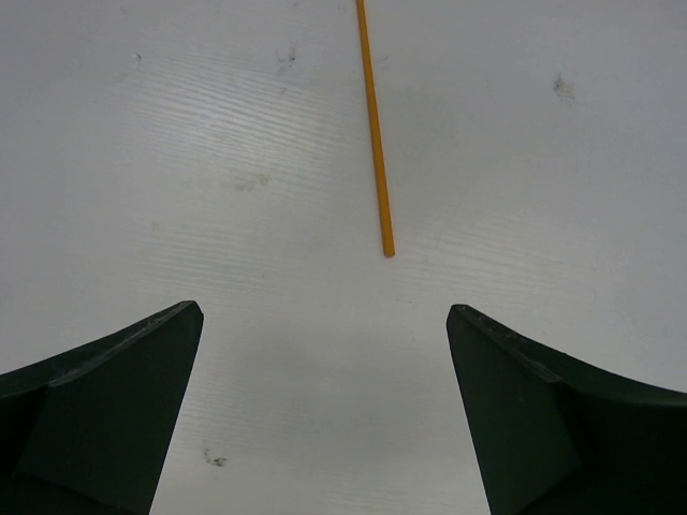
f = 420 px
**Question:** What's the camera depth reading for point (238, 268)? (Unit: inches) No need to be exact.
**Answer:** 11

**Question:** Any idea how far point (159, 433) is from point (199, 216)? (Unit: inches) No need to be exact.
**Answer:** 7

**Question:** Tell me whether point (61, 495) is closer to the camera than point (159, 433). Answer yes or no.
**Answer:** Yes

**Question:** What's the range from the camera to point (131, 359)? (Unit: inches) No need to be exact.
**Answer:** 4

**Question:** Give the depth of point (199, 216) relative to the camera. (Unit: inches) No need to be exact.
**Answer:** 11

**Question:** Point (238, 268) and point (68, 85): distance? (Unit: inches) No need to be exact.
**Answer:** 6

